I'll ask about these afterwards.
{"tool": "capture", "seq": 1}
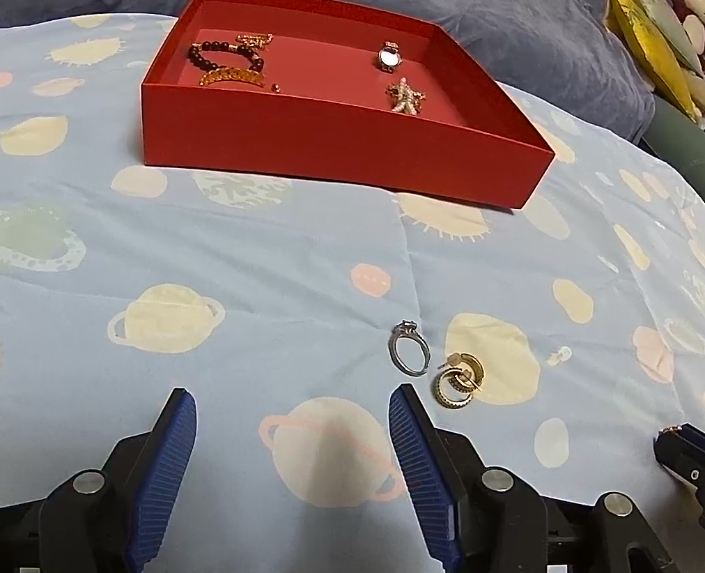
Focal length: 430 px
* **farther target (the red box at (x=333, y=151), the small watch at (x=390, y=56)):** the small watch
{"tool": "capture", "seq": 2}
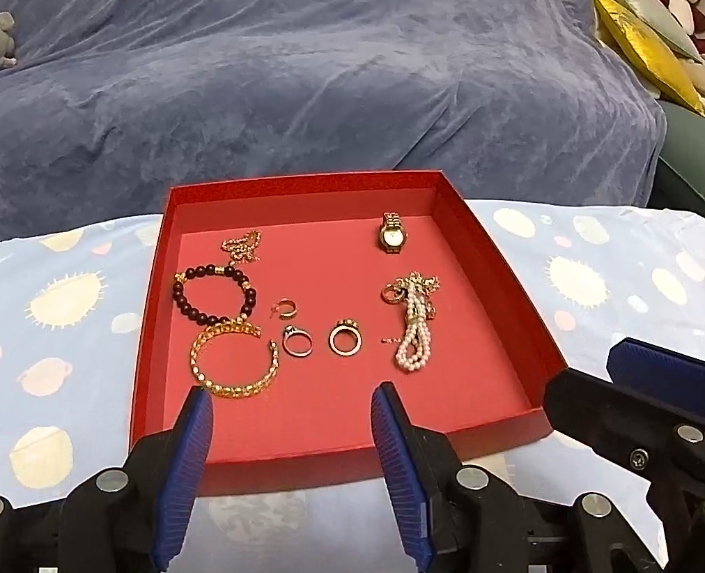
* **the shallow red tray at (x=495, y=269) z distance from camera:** 31 centimeters
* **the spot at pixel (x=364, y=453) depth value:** 19 centimeters
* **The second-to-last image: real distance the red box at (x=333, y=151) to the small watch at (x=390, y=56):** 21 centimeters
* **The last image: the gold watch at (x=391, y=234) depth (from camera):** 36 centimeters
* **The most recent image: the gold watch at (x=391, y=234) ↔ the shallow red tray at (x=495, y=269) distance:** 9 centimeters
